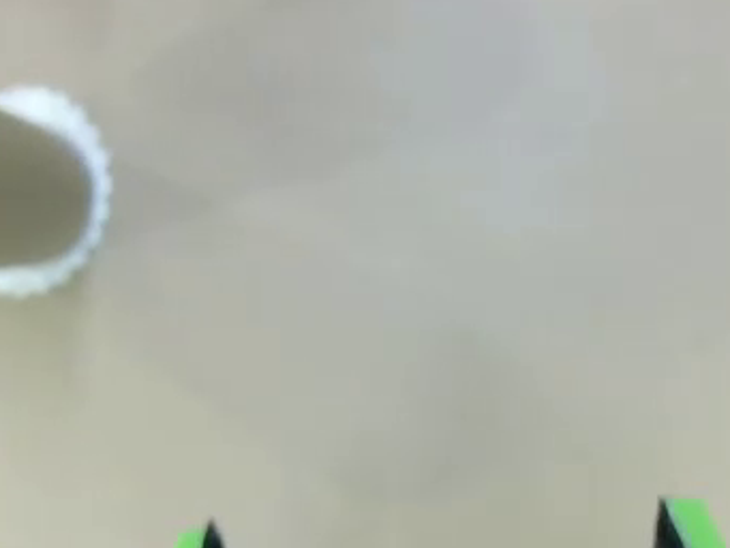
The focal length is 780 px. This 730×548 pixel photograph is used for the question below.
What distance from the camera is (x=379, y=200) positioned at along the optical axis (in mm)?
322

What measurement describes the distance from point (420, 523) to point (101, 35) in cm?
26.4

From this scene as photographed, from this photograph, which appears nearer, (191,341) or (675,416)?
(675,416)

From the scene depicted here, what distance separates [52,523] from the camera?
13.75 inches

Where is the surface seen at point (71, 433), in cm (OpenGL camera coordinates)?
(-13.9, -7.5, -34.6)

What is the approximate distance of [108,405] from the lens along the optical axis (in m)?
0.34

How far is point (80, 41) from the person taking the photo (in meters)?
0.34

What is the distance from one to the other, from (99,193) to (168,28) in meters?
0.08

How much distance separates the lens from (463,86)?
316mm

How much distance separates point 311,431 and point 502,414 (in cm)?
8.1

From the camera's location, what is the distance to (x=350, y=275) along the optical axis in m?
0.33

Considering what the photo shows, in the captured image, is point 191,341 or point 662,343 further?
point 191,341

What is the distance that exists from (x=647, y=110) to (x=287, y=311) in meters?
0.17

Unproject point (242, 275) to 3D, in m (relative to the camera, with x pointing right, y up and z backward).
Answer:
(-0.052, 0.000, -0.332)

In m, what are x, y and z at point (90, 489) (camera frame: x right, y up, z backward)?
(-0.130, -0.102, -0.345)

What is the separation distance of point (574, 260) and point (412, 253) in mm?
67

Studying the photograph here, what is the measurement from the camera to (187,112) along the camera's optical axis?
0.33 metres

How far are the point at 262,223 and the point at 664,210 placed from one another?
0.554ft

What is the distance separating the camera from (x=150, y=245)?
33.8 cm

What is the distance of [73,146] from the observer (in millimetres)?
341

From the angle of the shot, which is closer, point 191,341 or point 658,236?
point 658,236
